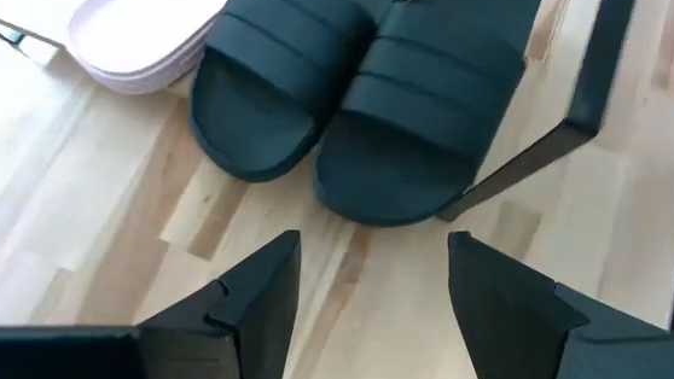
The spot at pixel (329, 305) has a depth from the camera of 28.3 cm.
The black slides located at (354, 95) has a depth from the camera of 21.9 cm.
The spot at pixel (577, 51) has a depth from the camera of 33.1 cm.
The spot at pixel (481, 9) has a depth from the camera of 24.1 cm.
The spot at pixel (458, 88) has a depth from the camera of 20.8 cm.
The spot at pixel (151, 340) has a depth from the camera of 3.9 cm.
